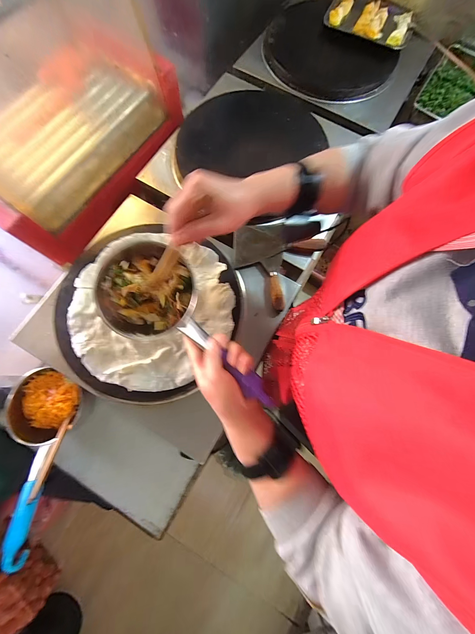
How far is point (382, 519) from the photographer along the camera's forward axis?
6.67 inches

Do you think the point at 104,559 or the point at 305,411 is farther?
the point at 104,559

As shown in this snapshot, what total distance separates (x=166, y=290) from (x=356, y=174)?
33.8cm

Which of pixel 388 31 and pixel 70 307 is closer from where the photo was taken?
pixel 70 307

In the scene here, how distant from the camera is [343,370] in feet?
0.733

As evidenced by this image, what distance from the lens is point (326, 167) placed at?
1.016 feet

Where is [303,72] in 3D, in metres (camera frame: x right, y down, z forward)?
(0.185, -0.684, 0.658)

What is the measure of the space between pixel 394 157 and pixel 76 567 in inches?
70.03

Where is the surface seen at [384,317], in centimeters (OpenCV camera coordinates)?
(12.4, 0.0, 19.8)

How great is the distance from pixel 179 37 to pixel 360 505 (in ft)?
3.755

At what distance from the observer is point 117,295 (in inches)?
15.87

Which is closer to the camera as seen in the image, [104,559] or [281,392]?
[281,392]

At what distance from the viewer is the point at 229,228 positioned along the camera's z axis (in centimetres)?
29.2

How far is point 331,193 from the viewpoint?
0.316m

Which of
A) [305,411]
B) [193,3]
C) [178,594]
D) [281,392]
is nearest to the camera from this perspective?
[305,411]

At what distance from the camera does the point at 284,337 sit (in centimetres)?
48.0

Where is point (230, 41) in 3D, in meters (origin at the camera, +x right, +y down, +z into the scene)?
(-0.022, -0.891, 0.761)

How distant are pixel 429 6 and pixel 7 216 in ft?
4.008

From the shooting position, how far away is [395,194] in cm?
27.5

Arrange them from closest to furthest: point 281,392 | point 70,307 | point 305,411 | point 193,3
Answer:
point 305,411
point 281,392
point 70,307
point 193,3

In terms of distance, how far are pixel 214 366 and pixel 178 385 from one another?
0.198 meters

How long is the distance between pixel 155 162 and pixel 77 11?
353 millimetres

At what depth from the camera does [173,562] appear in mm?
1105
